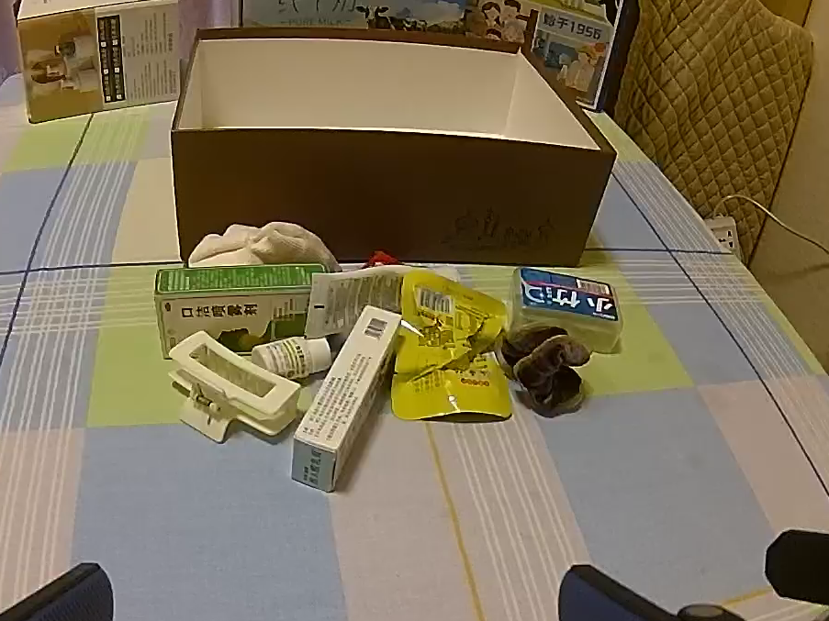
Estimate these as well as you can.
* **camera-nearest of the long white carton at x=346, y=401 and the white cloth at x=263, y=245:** The long white carton
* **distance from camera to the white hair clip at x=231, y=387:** 16.2 inches
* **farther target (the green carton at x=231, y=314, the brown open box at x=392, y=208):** The brown open box
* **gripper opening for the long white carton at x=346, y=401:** 1.3 inches
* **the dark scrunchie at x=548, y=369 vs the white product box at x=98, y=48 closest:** The dark scrunchie
